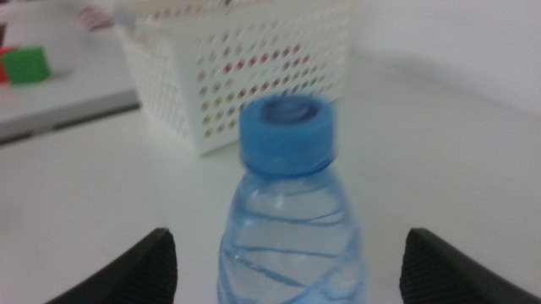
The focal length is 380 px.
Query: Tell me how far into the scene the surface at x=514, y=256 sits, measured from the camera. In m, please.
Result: 0.278 m
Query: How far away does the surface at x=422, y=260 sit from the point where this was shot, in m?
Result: 0.104 m
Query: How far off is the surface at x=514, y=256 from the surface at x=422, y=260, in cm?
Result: 22.5 cm
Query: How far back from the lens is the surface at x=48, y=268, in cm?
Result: 30.3 cm
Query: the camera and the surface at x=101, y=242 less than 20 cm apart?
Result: no
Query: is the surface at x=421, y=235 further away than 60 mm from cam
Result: yes
